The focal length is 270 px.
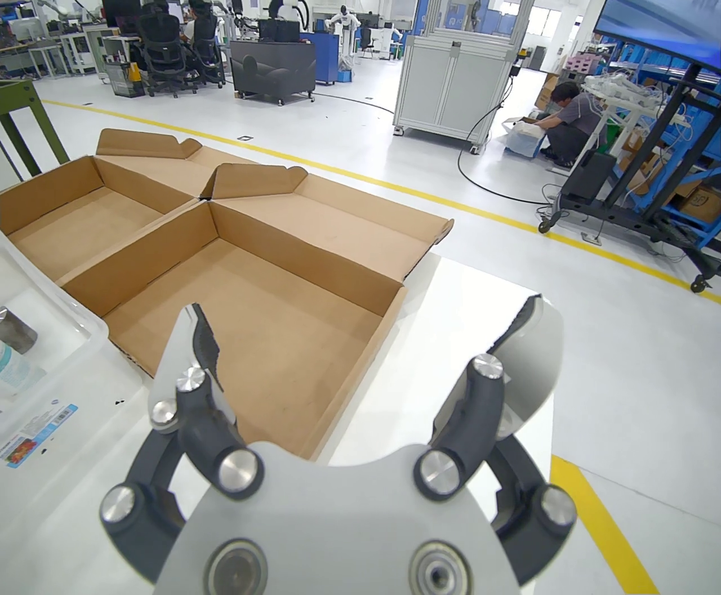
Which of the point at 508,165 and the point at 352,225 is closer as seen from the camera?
the point at 352,225

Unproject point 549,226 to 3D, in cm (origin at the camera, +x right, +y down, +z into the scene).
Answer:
(124.7, -37.9, 163.4)

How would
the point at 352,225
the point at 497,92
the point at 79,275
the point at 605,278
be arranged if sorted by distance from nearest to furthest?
the point at 79,275, the point at 352,225, the point at 605,278, the point at 497,92

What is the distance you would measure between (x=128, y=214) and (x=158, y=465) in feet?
1.85

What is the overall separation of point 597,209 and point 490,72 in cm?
136.6

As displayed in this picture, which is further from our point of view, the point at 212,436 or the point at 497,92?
the point at 497,92

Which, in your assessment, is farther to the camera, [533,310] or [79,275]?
[79,275]

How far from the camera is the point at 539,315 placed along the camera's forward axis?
85mm

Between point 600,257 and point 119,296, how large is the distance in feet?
7.26

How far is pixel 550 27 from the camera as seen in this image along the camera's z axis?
4.18 m

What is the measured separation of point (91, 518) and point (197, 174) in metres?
0.55

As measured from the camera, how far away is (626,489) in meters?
0.72

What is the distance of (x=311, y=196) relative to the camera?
22.14 inches

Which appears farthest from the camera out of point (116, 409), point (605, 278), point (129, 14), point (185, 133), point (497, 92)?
point (129, 14)

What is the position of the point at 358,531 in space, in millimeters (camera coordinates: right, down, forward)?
(1, 46, 49)

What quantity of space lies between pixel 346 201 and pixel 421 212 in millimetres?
152

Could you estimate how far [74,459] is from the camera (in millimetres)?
229

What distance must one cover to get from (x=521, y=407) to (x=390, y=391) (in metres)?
0.23

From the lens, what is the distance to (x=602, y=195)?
6.039 ft

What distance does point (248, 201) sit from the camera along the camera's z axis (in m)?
0.44

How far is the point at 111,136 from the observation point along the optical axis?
50.9 centimetres

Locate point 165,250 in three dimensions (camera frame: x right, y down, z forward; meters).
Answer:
(-0.263, -0.051, 0.373)

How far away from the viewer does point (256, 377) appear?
0.29 m
